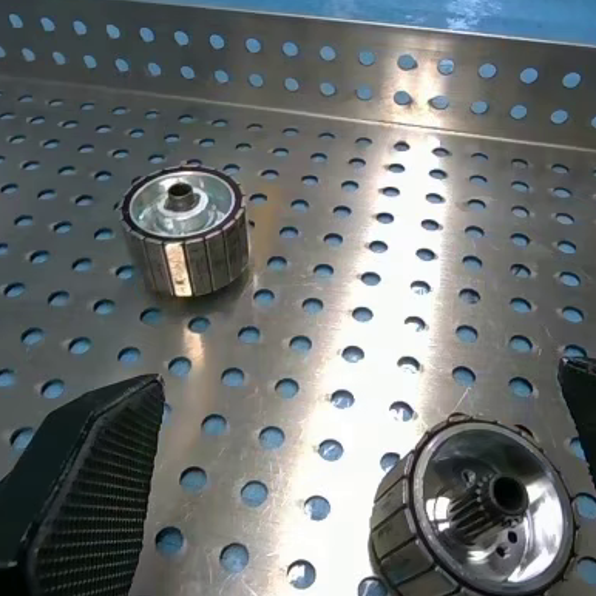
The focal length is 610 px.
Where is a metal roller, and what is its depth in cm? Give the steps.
Location: (182, 213)
Endpoints: (174, 169), (199, 294)
Size in pixels = sqrt((199 - 174)^2 + (294 - 169)^2) = 127 px
True size ≈ 4.0 cm
Depth = focal length * true size / size in pixels = 610 * 4.0 / 127 = 19.2 cm
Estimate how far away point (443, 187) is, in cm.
23.5
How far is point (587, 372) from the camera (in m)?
0.10
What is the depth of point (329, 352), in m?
0.19
